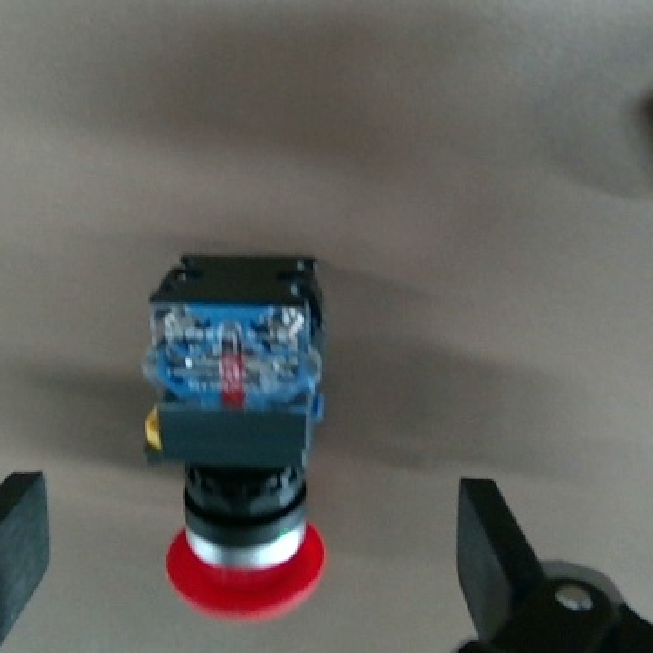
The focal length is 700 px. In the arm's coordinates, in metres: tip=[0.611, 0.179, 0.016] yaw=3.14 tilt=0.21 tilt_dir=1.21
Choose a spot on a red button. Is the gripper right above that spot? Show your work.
Red button: at (236, 433)
Going straight down, the gripper lands at: (258, 492)
Offset right in the picture ≈ -0.003 m
Offset up in the picture ≈ 0.022 m
Picture right, in the arm's axes = (cos(yaw), sin(yaw)) = (cos(3.14), sin(3.14)) = (-1.000, 0.002)
Picture up, in the arm's axes = (-sin(yaw), cos(yaw)) = (-0.002, -1.000)
Move = offset right × picture right + offset up × picture up = -0.003 × (-1.000, 0.002) + 0.022 × (-0.002, -1.000) = (0.003, -0.022) m
New position = tip + move = (0.611, 0.179) + (0.003, -0.022) = (0.614, 0.157) m
Distance to move = √(0.003² + (-0.022)²) = 0.022 m
Lined up (within 0.02 m)? 0.022 ≥ 0.02, so no
